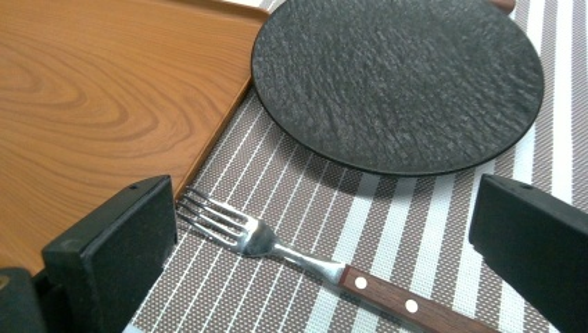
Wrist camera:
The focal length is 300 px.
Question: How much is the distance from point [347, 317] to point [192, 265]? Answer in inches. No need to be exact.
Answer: 4

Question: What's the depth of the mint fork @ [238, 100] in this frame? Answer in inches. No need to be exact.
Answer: no mint fork in view

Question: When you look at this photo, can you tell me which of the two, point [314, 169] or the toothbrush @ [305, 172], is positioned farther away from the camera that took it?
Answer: no toothbrush in view

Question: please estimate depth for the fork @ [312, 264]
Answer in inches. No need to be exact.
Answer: 7

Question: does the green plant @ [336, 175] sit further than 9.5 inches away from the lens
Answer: can't see any green plant

